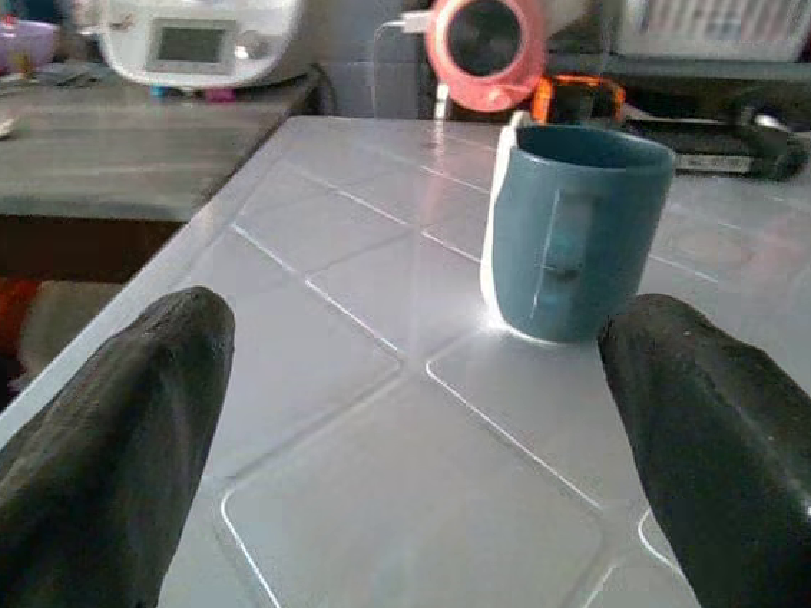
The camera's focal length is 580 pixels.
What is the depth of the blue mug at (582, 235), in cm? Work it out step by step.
Physical span ≈ 7.2 cm
Endpoints: (488, 222), (651, 245)
Span in pixels = √((651 − 488)² + (245 − 222)²) = 165 px
Distance from the camera = focal length × physical span ÷ span in pixels = 580 × 7.2 ÷ 165 = 25.3 cm
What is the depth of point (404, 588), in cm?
16.6
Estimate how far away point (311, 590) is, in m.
0.165
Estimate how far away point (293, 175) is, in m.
0.519
